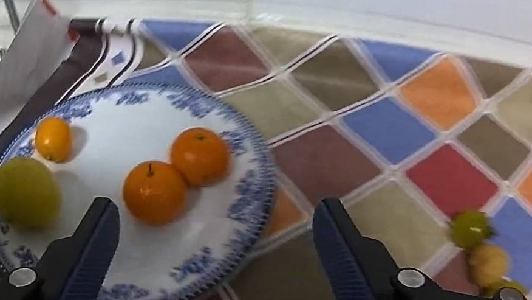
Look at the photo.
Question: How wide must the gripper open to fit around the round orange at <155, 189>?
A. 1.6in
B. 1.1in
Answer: A

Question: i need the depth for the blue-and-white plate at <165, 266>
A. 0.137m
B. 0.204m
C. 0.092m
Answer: B

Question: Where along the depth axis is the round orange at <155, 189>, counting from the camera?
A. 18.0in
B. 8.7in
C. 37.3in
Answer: B

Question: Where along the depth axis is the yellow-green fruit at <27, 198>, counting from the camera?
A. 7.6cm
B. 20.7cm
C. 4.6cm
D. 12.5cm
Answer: B

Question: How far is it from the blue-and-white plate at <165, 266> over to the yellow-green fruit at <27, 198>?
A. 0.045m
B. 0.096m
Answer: B

